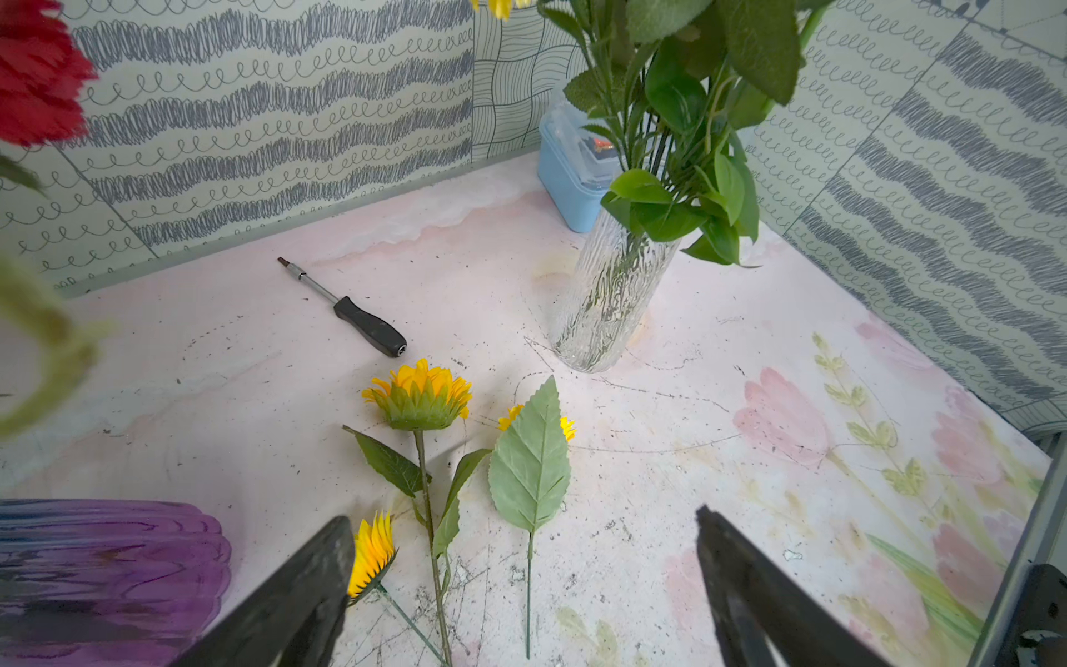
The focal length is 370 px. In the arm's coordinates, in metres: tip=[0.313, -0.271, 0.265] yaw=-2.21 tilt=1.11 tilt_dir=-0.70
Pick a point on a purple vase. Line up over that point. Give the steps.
Purple vase: pixel (113, 571)
Going straight down, the gripper lands at: (488, 594)
Gap right in the image ≈ -0.202 m
Gap up in the image ≈ 0.005 m
Image right, in the arm's axes = (cos(yaw), sin(yaw)) = (cos(-2.21), sin(-2.21)) = (-0.597, -0.803)
Image up, in the arm's axes = (-sin(yaw), cos(yaw)) = (0.803, -0.597)
Move = gap right * image right + gap up * image up = -0.202 * (-0.597, -0.803) + 0.005 * (0.803, -0.597) = (0.125, 0.159) m
Goal = tip + move = (0.313, -0.271) + (0.125, 0.159) = (0.438, -0.112) m
Distance to move = sqrt(0.125^2 + 0.159^2) = 0.202 m
Lined up to begin with (within 0.02 m)? 0.202 >= 0.02, so no
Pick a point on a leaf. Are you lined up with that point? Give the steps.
Leaf: pixel (528, 466)
Going straight down, the gripper lands at: (488, 594)
Gap right in the image ≈ 0.028 m
Gap up in the image ≈ 0.080 m
Image right, in the arm's axes = (cos(yaw), sin(yaw)) = (cos(-2.21), sin(-2.21)) = (-0.597, -0.803)
Image up, in the arm's axes = (-sin(yaw), cos(yaw)) = (0.803, -0.597)
Move = gap right * image right + gap up * image up = 0.028 * (-0.597, -0.803) + 0.080 * (0.803, -0.597) = (0.048, -0.070) m
Goal = tip + move = (0.313, -0.271) + (0.048, -0.070) = (0.361, -0.341) m
Distance to move = sqrt(0.048^2 + (-0.070)^2) = 0.085 m
Lined up (within 0.02 m)? 0.085 >= 0.02, so no
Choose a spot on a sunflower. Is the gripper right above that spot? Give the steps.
Sunflower: pixel (424, 399)
Going straight down, the gripper lands at: (488, 594)
Gap right in the image ≈ -0.061 m
Gap up in the image ≈ 0.123 m
Image right, in the arm's axes = (cos(yaw), sin(yaw)) = (cos(-2.21), sin(-2.21)) = (-0.597, -0.803)
Image up, in the arm's axes = (-sin(yaw), cos(yaw)) = (0.803, -0.597)
Move = gap right * image right + gap up * image up = -0.061 * (-0.597, -0.803) + 0.123 * (0.803, -0.597) = (0.135, -0.024) m
Goal = tip + move = (0.313, -0.271) + (0.135, -0.024) = (0.448, -0.295) m
Distance to move = sqrt(0.135^2 + (-0.024)^2) = 0.137 m
Lined up (within 0.02 m)? 0.137 >= 0.02, so no
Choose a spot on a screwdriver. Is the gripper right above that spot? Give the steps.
Screwdriver: pixel (383, 337)
Going straight down, the gripper lands at: (488, 594)
Gap right in the image ≈ -0.115 m
Gap up in the image ≈ 0.198 m
Image right, in the arm's axes = (cos(yaw), sin(yaw)) = (cos(-2.21), sin(-2.21)) = (-0.597, -0.803)
Image up, in the arm's axes = (-sin(yaw), cos(yaw)) = (0.803, -0.597)
Move = gap right * image right + gap up * image up = -0.115 * (-0.597, -0.803) + 0.198 * (0.803, -0.597) = (0.228, -0.026) m
Goal = tip + move = (0.313, -0.271) + (0.228, -0.026) = (0.541, -0.297) m
Distance to move = sqrt(0.228^2 + (-0.026)^2) = 0.229 m
Lined up (within 0.02 m)? 0.229 >= 0.02, so no
